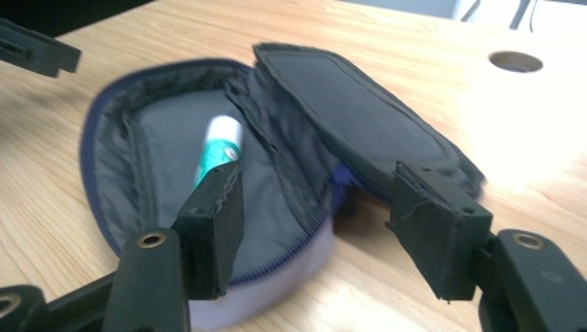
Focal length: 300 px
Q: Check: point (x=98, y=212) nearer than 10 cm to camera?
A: no
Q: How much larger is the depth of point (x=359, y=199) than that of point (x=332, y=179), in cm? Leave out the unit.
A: 3.2
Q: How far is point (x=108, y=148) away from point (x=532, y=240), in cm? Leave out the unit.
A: 24.1
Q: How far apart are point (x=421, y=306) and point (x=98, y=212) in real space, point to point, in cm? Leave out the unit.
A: 18.6
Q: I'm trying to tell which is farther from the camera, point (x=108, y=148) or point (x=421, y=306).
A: point (x=108, y=148)
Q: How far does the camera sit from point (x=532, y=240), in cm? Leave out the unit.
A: 6.4
